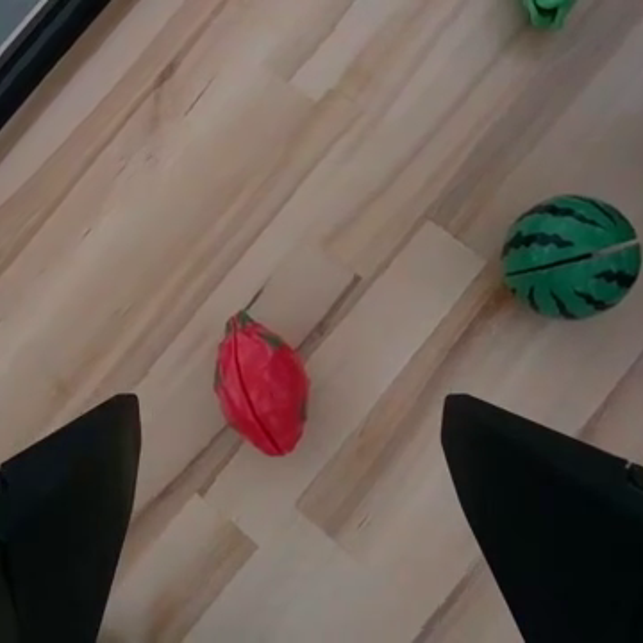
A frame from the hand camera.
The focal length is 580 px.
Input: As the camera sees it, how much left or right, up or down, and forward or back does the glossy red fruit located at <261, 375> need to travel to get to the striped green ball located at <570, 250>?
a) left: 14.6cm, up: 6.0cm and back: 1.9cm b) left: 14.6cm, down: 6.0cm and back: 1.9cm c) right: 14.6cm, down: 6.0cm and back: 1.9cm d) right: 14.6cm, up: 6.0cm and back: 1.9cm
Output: d) right: 14.6cm, up: 6.0cm and back: 1.9cm
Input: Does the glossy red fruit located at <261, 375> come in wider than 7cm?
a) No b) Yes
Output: a) No
